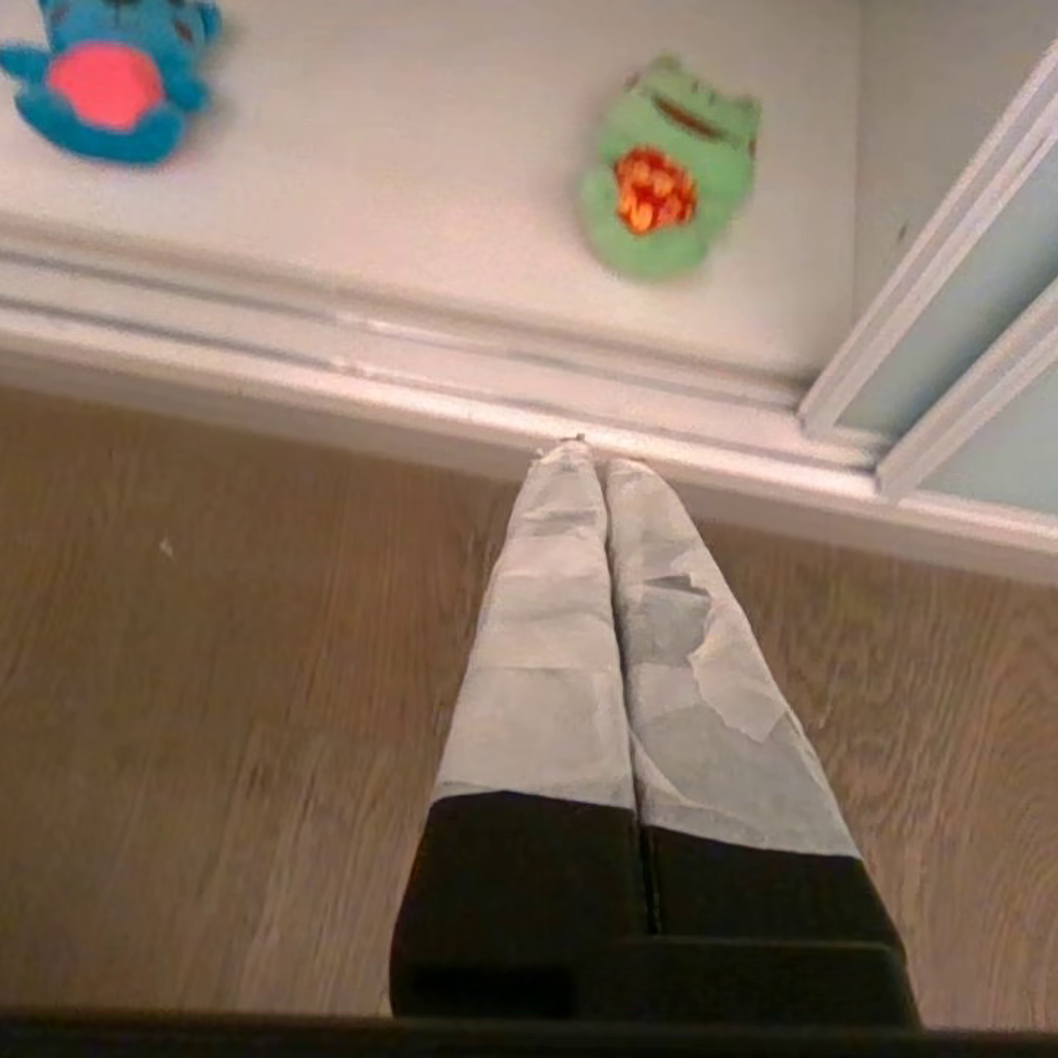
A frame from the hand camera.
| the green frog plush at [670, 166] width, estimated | 0.12 meters |
